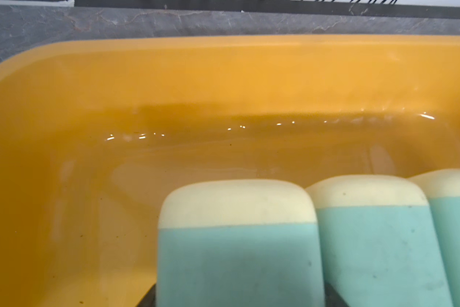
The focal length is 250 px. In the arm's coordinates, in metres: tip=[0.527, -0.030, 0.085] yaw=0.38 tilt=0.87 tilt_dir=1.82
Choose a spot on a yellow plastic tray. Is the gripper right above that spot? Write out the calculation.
Yellow plastic tray: pixel (88, 126)
Going straight down, the gripper lands at: (241, 293)
Gap right in the picture: about -0.095 m
Gap up in the picture: about 0.090 m
Picture right, in the arm's axes = (cos(yaw), sin(yaw)) = (cos(0.38), sin(0.38)) = (0.929, 0.371)
Picture up, in the arm's axes = (-sin(yaw), cos(yaw)) = (-0.371, 0.929)
Move = gap right * picture right + gap up * picture up = -0.095 * (0.929, 0.371) + 0.090 * (-0.371, 0.929) = (-0.122, 0.048) m
Target = tip + move = (0.527, -0.030) + (-0.122, 0.048) = (0.405, 0.018) m
Distance to move = sqrt((-0.122)^2 + 0.048^2) = 0.131 m
Lined up (within 0.02 m)? 0.131 >= 0.02, so no
